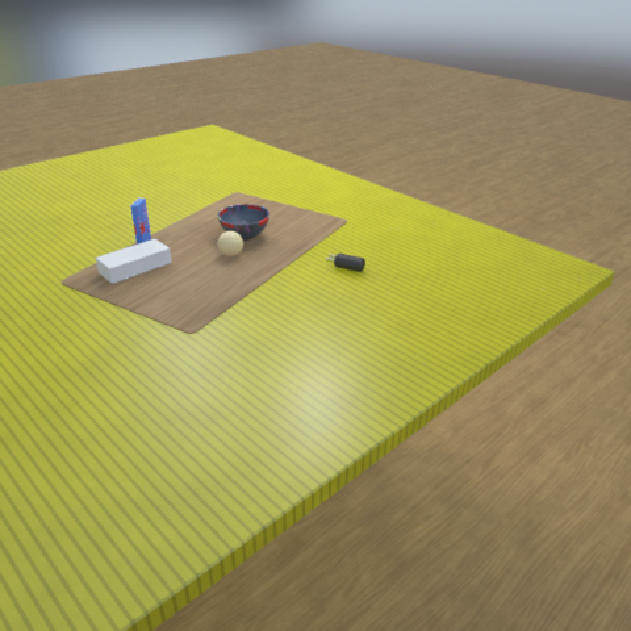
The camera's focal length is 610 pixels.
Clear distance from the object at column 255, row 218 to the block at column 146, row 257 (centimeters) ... 10.3
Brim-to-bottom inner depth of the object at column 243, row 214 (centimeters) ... 3.5
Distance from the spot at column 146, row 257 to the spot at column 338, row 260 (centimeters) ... 29.2
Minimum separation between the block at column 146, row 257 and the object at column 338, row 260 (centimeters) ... 24.3
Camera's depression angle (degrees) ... 33
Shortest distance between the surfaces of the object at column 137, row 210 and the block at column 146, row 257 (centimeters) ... 2.1
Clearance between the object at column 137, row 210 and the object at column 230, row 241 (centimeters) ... 12.2
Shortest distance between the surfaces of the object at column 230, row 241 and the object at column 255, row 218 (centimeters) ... 1.3
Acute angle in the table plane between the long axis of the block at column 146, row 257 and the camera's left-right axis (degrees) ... 42
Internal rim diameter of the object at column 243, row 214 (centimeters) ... 8.2
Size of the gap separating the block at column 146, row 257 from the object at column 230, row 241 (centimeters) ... 7.5
